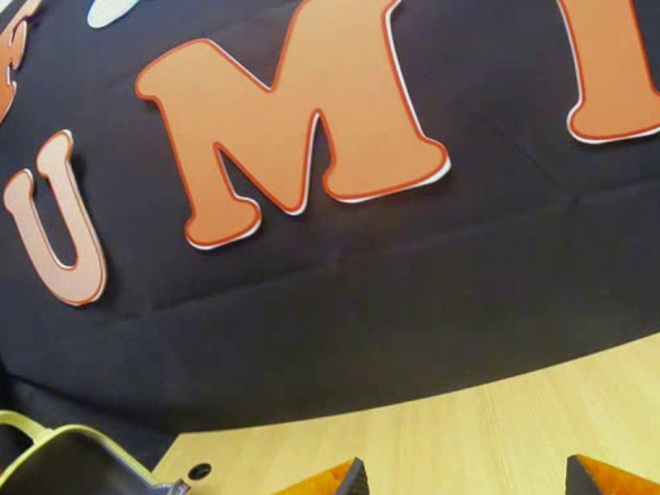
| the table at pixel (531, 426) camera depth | 45.3 cm |
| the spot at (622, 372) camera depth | 46.3 cm |
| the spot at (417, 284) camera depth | 53.3 cm |
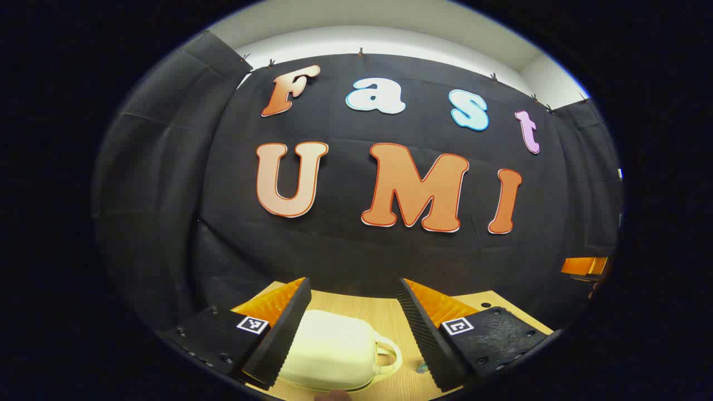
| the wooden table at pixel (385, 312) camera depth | 62.9 cm |
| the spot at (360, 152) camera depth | 65.8 cm |
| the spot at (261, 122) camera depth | 67.0 cm |
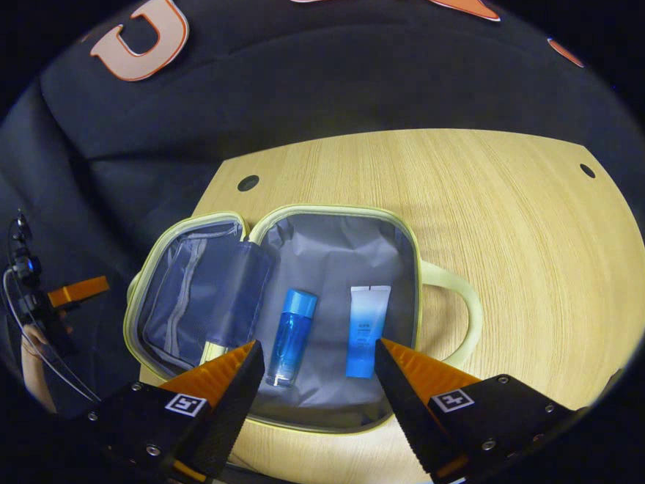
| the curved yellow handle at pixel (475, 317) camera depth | 17.7 cm |
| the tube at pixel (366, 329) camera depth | 22.7 cm |
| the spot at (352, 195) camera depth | 40.6 cm |
